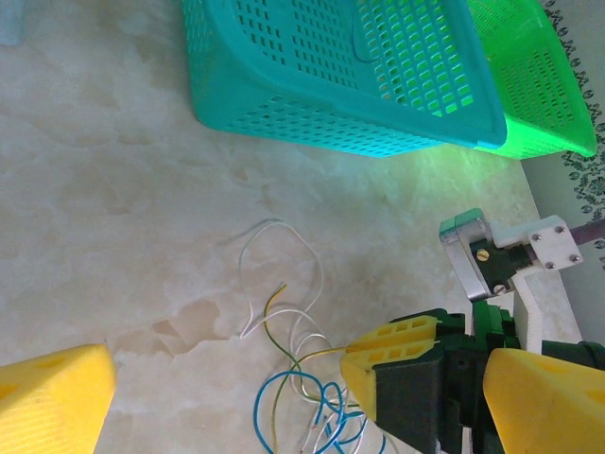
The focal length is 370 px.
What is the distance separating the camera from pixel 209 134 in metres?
0.259

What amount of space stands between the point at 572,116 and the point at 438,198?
12.72 inches

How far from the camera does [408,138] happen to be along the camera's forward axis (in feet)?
0.946

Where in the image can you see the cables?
(297, 370)

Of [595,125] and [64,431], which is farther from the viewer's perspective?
[595,125]

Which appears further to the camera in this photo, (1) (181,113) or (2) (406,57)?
(2) (406,57)

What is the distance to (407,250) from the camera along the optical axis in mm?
356

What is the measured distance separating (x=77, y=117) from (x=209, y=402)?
0.177 metres

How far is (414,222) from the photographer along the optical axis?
0.375 meters

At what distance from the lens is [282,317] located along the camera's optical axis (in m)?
0.252

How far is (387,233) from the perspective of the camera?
0.344 metres

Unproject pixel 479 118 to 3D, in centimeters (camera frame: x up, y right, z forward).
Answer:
(9.2, 15.1, 30.5)

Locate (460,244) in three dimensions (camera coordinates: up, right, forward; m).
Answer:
(-0.007, 0.080, 0.180)

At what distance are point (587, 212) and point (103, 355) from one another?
28.95 inches

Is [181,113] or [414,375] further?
[181,113]

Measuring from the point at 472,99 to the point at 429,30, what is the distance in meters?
0.085

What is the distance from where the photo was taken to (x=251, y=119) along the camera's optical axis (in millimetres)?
234

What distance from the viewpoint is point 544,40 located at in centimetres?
58.0
